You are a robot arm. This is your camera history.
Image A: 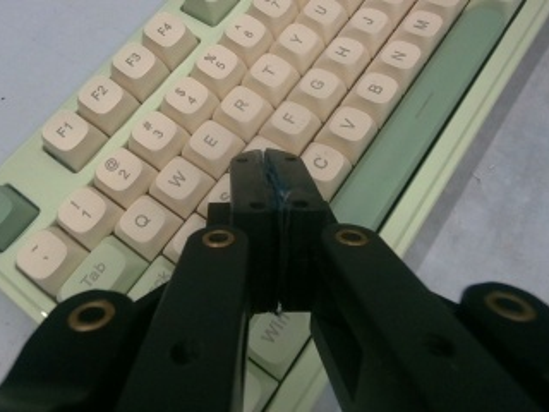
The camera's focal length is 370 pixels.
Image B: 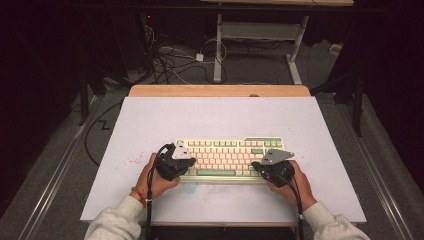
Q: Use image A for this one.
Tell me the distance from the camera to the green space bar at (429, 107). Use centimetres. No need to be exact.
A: 14 cm.
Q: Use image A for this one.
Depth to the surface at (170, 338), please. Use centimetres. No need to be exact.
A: 5 cm.
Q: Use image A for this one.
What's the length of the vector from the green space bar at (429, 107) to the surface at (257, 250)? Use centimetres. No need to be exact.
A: 9 cm.
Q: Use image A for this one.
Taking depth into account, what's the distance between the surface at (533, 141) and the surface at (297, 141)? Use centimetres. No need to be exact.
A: 10 cm.
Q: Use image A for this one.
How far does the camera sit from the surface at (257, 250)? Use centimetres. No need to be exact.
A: 8 cm.
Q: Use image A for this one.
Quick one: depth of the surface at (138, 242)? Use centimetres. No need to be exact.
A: 12 cm.
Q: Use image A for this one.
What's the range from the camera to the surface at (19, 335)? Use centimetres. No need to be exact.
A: 14 cm.
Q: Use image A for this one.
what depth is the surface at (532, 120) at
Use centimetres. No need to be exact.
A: 17 cm.
